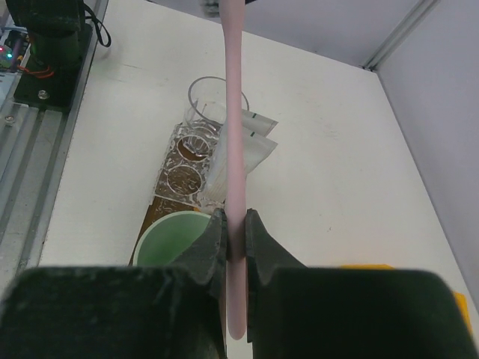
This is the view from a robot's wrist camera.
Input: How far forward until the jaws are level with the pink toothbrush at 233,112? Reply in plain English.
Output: The axial distance from the jaws to the pink toothbrush at 233,112 is 2.5 centimeters.
